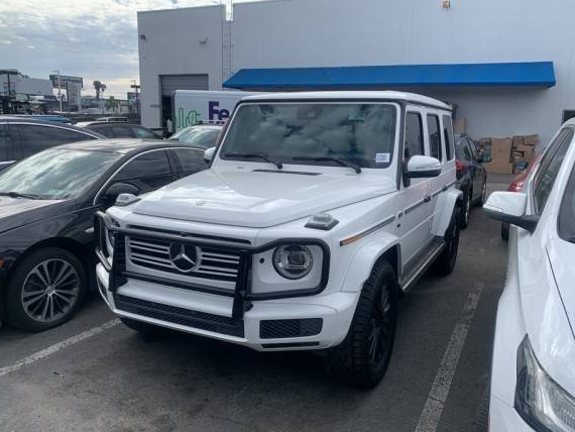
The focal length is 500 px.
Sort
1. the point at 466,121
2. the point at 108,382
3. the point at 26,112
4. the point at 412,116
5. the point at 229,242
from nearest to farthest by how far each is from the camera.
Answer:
the point at 229,242 < the point at 108,382 < the point at 412,116 < the point at 466,121 < the point at 26,112

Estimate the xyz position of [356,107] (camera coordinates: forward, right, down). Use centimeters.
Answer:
(426, 59, -92)

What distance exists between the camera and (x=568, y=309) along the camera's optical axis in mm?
1861

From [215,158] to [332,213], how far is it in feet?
5.84

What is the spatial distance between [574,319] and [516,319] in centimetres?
37

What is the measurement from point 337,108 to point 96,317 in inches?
115

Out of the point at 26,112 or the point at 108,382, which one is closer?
the point at 108,382

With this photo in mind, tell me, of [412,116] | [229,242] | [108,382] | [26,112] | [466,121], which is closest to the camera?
[229,242]

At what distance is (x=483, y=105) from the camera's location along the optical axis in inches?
773

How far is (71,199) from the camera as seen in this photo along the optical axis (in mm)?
4760

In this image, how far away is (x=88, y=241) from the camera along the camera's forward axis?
4.76m

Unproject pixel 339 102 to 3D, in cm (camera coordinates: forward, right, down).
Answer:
(431, 45, -97)

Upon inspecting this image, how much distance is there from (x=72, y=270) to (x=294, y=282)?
2650mm

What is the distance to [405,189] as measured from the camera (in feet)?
13.3

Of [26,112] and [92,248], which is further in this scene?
[26,112]

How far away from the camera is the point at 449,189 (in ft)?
19.5

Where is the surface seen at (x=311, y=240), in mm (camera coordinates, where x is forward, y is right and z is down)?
(2813, 134, 139)

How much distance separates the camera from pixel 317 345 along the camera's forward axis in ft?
9.43

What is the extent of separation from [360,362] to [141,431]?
55.1 inches

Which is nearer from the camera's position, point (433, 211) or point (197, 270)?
point (197, 270)

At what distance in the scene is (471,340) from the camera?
4332 mm

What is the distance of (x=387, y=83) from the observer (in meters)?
19.7

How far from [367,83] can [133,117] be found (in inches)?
1020
